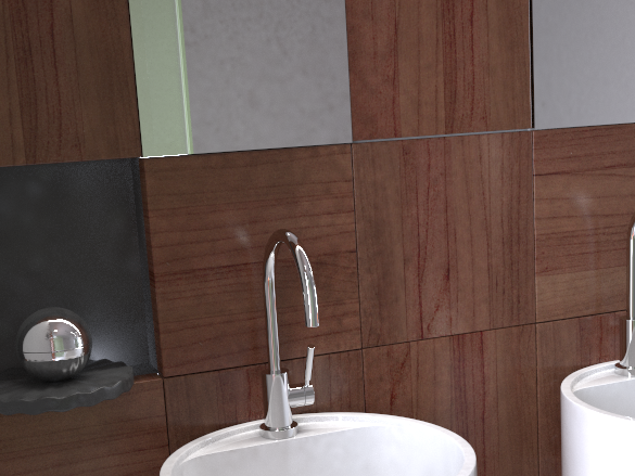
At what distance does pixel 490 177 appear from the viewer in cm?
155

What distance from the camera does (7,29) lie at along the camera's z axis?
4.17ft

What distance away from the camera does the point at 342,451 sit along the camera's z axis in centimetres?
141

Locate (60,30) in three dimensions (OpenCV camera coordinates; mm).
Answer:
(-342, -275, 1295)

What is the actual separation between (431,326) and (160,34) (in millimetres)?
612

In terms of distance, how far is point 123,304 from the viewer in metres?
1.47

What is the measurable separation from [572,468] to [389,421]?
0.30 m

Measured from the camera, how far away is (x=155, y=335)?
1407 millimetres

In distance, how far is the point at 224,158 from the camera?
139 cm

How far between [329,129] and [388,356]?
1.20 feet

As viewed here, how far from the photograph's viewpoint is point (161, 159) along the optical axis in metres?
1.36

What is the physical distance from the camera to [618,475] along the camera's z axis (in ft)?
4.47

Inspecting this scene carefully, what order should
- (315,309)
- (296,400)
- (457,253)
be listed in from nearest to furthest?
(315,309), (296,400), (457,253)

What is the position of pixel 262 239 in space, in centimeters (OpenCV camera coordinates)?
(-8, 0, 142)

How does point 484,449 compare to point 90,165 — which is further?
point 484,449

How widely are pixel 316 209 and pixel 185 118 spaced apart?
239 mm

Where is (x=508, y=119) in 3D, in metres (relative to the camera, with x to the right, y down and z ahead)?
(0.30, -0.19, 1.55)

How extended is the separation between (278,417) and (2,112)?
57cm

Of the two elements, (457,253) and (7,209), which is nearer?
(7,209)

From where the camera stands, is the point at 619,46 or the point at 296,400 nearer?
the point at 296,400

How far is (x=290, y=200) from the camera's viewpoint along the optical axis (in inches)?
56.4

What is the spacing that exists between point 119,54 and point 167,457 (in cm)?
58

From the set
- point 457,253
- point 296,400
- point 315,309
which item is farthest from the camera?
point 457,253
